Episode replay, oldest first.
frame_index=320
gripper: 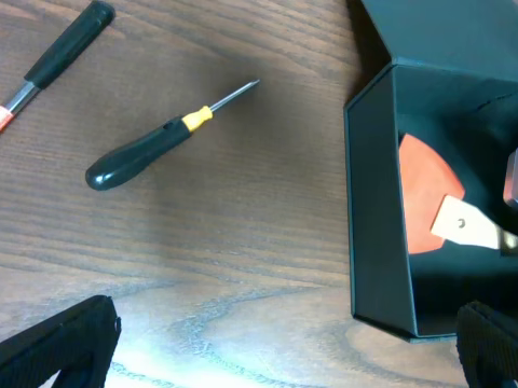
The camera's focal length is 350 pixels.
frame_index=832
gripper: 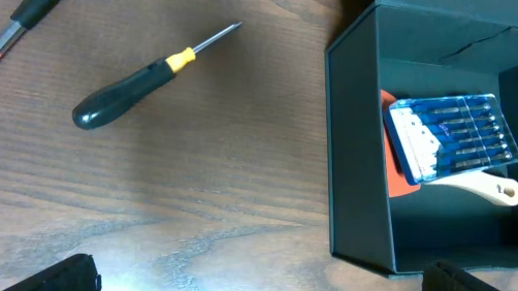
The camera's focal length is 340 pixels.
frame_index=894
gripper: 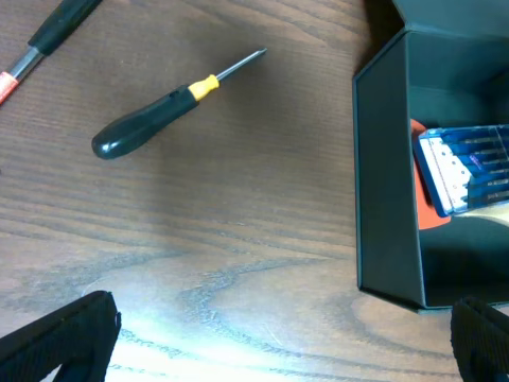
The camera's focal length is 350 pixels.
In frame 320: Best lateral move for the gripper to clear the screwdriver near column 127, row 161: right.
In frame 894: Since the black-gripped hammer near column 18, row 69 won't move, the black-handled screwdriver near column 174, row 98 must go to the left in the image to meet it.
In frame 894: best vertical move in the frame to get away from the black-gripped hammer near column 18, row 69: down
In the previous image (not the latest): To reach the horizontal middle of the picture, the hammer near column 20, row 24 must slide right.
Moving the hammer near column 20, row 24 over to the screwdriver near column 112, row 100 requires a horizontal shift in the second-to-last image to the right.
